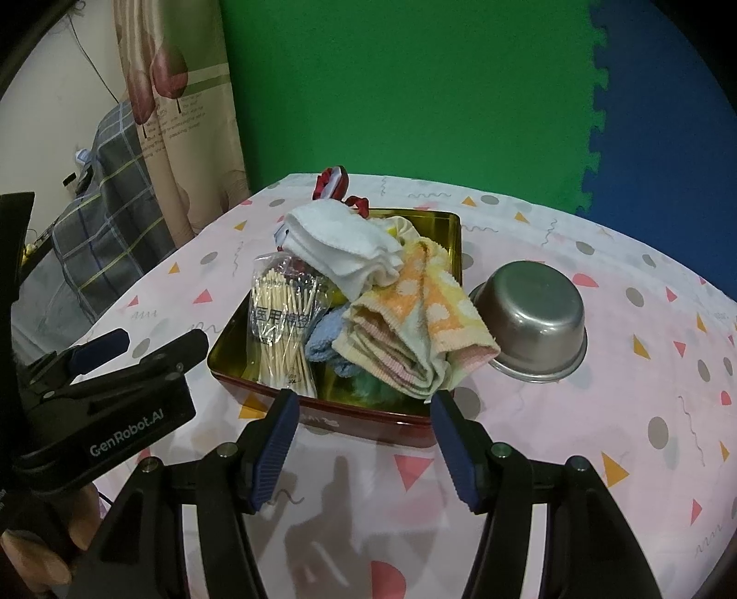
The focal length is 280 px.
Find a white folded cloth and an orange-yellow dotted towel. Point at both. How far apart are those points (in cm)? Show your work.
White folded cloth: at (341, 251), depth: about 16.8 cm
Orange-yellow dotted towel: at (414, 322), depth: about 15.8 cm
Gap across the image: about 6.0 cm
Depth gap = 16.8 - 15.8 = 1.0 cm
Distance = sqrt(gap across the image^2 + depth gap^2) = sqrt(6.0^2 + 1.0^2) = 6.1 cm
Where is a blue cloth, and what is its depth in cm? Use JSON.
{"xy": [322, 343], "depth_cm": 18.6}
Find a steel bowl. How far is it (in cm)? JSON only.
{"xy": [534, 317], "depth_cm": 18.8}
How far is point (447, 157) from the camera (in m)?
0.418
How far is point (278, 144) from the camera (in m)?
0.575
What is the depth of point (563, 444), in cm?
15.3
